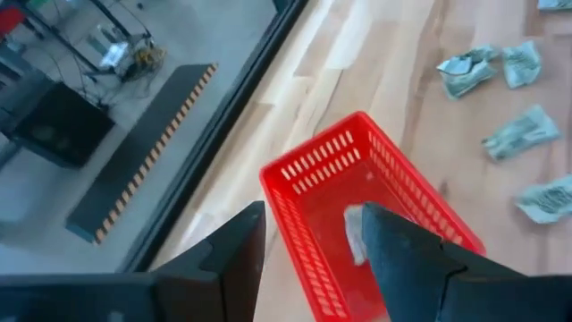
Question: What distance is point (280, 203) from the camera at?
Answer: 10.1 in.

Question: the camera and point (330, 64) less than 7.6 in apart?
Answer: No.

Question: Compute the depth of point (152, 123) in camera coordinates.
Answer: 84.4 in.

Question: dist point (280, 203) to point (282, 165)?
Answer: 1.4 in.

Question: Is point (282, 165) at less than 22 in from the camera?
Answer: Yes.

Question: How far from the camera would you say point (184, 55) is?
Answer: 101.6 in.

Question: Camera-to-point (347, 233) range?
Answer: 10.0 in.

